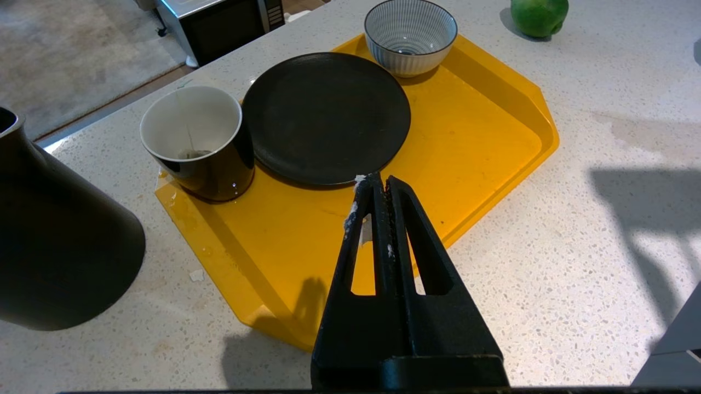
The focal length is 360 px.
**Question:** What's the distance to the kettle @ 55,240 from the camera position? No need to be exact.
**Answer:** 10 in

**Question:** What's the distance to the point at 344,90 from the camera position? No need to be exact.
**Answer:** 18 in

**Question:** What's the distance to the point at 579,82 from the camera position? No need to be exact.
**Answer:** 19 in

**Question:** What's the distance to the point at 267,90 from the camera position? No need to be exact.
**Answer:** 18 in

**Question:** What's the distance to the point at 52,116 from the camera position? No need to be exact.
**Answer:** 56 in

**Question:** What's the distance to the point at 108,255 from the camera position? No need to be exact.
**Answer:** 12 in

